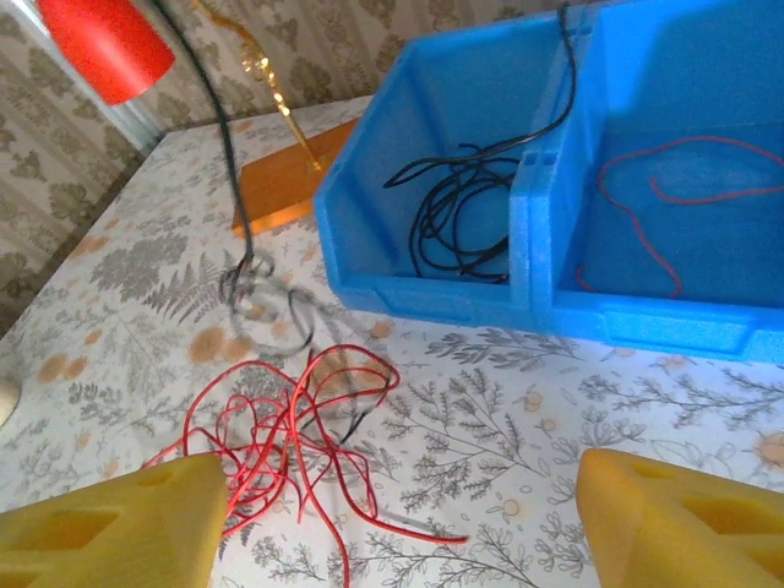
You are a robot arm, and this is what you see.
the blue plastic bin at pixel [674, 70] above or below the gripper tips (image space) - Above.
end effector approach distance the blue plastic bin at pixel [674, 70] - 12.9 inches.
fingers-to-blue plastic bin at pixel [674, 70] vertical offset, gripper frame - Up by 2.9 inches.
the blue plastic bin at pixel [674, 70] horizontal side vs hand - Right.
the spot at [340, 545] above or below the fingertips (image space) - Below.
